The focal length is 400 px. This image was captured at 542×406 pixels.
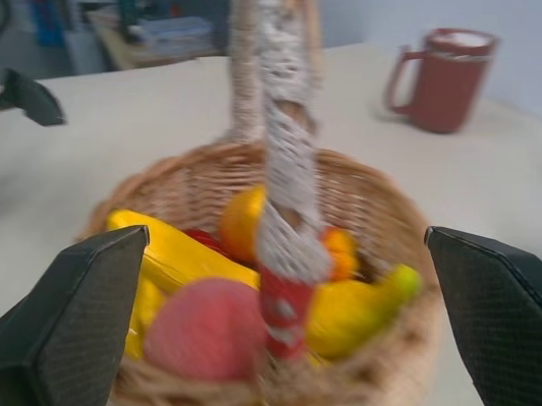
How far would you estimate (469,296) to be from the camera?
0.08m

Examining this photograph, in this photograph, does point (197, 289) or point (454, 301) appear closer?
point (454, 301)

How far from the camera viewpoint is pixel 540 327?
0.205 feet

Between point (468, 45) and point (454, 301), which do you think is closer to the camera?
point (454, 301)

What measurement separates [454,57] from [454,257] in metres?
0.49

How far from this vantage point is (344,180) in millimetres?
282

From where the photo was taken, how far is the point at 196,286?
0.627 ft

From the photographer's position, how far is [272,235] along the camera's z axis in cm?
10.1

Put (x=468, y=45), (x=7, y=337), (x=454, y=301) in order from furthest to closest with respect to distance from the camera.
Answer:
(x=468, y=45)
(x=454, y=301)
(x=7, y=337)

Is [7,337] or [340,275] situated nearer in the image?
[7,337]

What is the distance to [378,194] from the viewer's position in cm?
27.2

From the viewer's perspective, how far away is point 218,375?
14.5 centimetres

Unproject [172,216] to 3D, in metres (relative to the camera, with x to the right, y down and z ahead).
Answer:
(-0.064, 0.009, 0.260)

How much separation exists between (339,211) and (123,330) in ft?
0.74

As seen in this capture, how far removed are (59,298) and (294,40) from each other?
2.87 inches

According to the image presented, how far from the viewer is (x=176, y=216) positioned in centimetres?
26.2

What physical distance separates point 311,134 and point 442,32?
20.17 inches

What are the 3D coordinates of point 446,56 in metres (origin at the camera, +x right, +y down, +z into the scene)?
(0.217, -0.182, 0.503)

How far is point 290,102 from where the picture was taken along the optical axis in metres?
0.10

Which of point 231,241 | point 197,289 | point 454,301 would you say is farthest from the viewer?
point 231,241

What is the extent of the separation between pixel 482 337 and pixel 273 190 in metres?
0.05

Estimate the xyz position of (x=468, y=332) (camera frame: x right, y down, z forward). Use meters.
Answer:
(0.041, 0.027, 0.083)

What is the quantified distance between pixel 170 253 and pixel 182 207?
0.05 m
